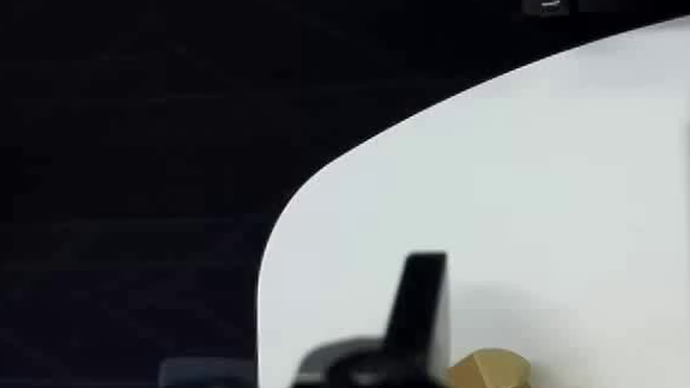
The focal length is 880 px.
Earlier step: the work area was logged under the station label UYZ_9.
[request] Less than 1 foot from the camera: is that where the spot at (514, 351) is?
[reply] No
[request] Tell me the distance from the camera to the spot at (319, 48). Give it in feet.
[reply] 5.4
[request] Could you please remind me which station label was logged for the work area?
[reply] Station label UYZ_9
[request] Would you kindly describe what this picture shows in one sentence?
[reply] The picture shows a white surface with a curved edge against a very dark background, with a blurry black gripper part and a tan object near the bottom.
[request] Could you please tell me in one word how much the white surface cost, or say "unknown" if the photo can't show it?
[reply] Unknown
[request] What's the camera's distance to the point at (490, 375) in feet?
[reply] 2.2
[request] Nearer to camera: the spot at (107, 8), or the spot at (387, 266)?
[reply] spot at (387, 266)
